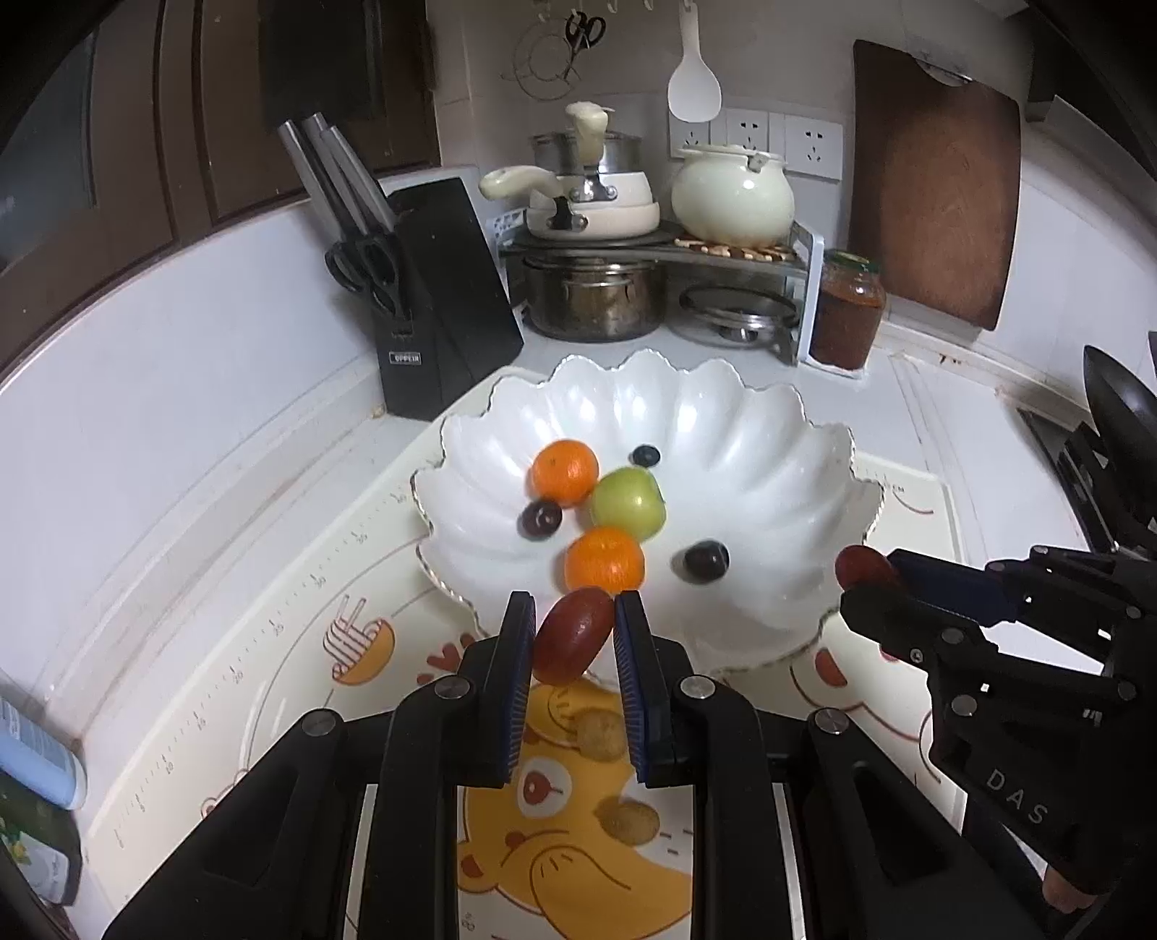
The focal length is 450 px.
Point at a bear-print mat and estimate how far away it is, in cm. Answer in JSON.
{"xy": [290, 651], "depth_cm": 24.2}
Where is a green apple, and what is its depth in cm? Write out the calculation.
Location: (628, 502)
Opposite edges: (594, 489), (667, 515)
Size in pixels = √((667 - 594)² + (515 - 489)²) = 77 px
Physical size ≈ 4.8 cm
Depth = focal length · physical size / size in pixels = 450 · 4.8 / 77 = 28.1 cm
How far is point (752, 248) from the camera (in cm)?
45.0
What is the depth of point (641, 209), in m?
0.462
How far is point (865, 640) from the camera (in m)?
0.224
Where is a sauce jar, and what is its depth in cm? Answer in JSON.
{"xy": [847, 311], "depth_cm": 42.8}
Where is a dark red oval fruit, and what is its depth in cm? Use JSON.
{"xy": [572, 633], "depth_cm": 11.3}
